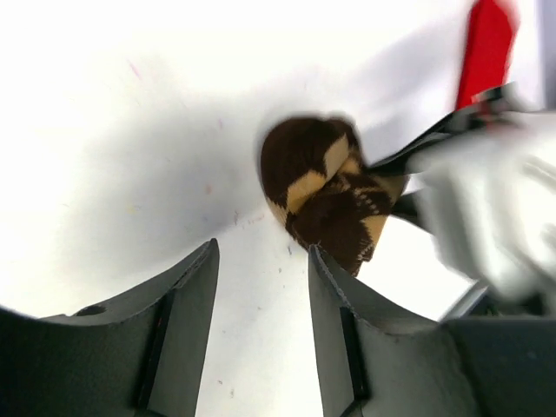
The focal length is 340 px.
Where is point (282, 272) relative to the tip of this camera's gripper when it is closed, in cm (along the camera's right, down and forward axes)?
(1.0, 2.9, 10.6)

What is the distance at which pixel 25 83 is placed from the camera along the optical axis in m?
0.162

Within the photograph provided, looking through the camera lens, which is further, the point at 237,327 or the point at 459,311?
the point at 459,311

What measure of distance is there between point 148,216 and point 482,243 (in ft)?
0.555

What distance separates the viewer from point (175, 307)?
0.088 meters

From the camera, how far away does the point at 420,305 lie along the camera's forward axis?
35.8 centimetres

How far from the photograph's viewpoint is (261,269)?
24.5 centimetres

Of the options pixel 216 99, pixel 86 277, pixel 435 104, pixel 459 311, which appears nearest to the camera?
pixel 86 277

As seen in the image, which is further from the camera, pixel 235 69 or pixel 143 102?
pixel 235 69

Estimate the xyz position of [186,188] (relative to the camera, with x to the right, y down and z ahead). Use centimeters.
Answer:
(-5.6, -1.4, 21.0)

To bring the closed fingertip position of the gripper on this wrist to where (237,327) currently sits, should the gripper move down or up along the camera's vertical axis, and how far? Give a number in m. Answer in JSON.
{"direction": "down", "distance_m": 0.064}

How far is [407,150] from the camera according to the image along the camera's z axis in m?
0.196

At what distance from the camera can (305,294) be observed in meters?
0.269

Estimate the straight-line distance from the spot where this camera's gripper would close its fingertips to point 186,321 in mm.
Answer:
56

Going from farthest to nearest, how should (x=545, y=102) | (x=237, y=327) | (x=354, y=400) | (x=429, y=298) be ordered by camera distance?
(x=545, y=102)
(x=429, y=298)
(x=237, y=327)
(x=354, y=400)

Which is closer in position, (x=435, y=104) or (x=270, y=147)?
(x=270, y=147)

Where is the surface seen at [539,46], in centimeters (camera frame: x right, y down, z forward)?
(36.0, -22.5, 46.2)

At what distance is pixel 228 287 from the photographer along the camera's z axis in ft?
0.758

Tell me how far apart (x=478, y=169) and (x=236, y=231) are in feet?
0.542

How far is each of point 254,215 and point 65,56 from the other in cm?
14.0

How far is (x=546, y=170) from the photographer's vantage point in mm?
90

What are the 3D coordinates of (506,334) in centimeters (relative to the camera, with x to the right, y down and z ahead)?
(2.2, 1.2, 3.3)

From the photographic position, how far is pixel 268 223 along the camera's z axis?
245 mm

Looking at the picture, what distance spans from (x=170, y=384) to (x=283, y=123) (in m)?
0.180

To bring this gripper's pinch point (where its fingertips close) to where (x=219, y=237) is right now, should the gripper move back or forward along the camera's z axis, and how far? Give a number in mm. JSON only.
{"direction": "forward", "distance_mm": 75}

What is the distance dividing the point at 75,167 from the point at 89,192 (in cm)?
1.5

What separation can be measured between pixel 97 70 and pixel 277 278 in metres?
0.174
